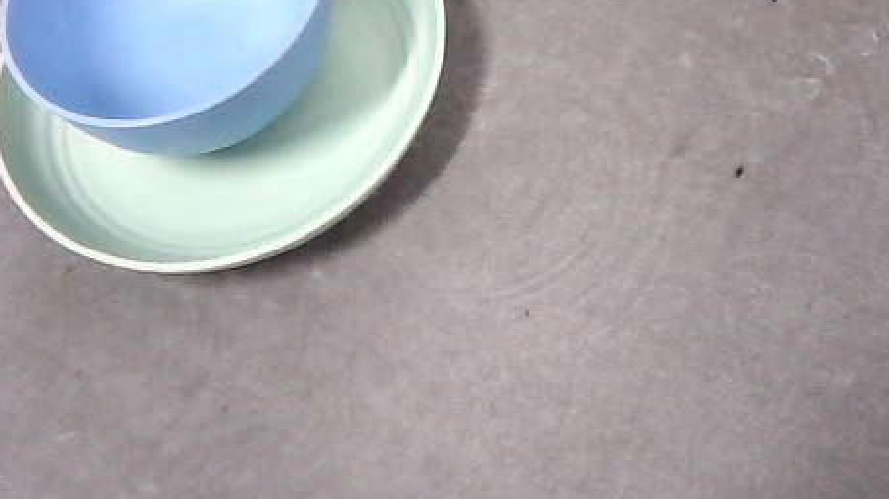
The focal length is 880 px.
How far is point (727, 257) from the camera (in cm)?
32.8
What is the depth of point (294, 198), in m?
0.36
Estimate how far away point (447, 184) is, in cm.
35.8
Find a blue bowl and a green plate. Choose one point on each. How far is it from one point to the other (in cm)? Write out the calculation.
Blue bowl: pixel (165, 10), depth ≈ 40.4 cm
Green plate: pixel (235, 206), depth ≈ 36.9 cm
Difference across the image ≈ 10.2 cm
Depth difference = 40.4 - 36.9 = 3.5 cm
Straight-line distance = √(difference across the image² + depth difference²) = √(10.2² + 3.5²) = 10.8 cm
